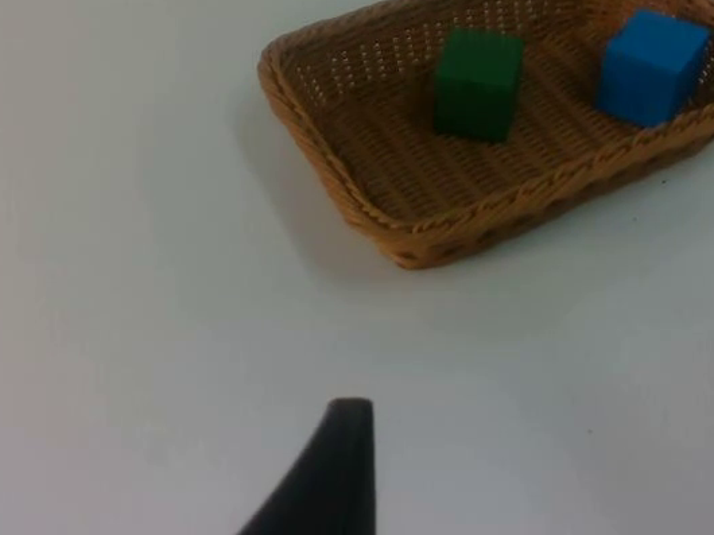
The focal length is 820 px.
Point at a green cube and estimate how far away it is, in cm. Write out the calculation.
Position in the image: (478, 70)
Endpoints: (467, 138), (485, 31)
Size in the image = sqrt((485 - 467)^2 + (138 - 31)^2) = 109 px
Real size: about 6.8 cm
Depth = focal length * real size / size in the image = 820 * 6.8 / 109 = 51.2 cm
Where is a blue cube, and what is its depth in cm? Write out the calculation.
Position in the image: (652, 62)
Endpoints: (634, 123), (667, 16)
Size in the image = sqrt((667 - 634)^2 + (123 - 16)^2) = 112 px
Real size: about 7.0 cm
Depth = focal length * real size / size in the image = 820 * 7.0 / 112 = 51.2 cm
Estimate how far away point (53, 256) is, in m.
0.50
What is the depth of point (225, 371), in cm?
44.7
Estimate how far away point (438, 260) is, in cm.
48.0
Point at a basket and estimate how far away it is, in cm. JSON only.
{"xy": [346, 80], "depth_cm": 55.4}
